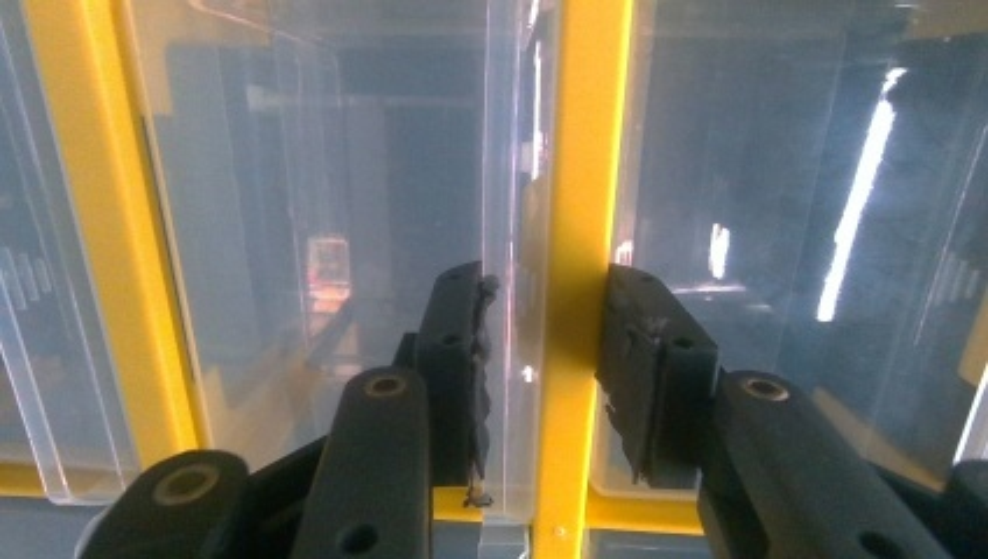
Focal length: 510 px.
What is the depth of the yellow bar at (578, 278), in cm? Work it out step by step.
Physical span ≈ 1.0 cm
Endpoints: (548, 276), (604, 280)
Span in the image = √((604 − 548)² + (280 − 276)²) = 56 px
Distance = focal length × physical span ÷ span in the image = 510 × 1.0 ÷ 56 = 9.1 cm
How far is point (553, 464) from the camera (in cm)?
11.4
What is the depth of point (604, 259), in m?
0.10
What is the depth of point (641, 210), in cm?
17.7
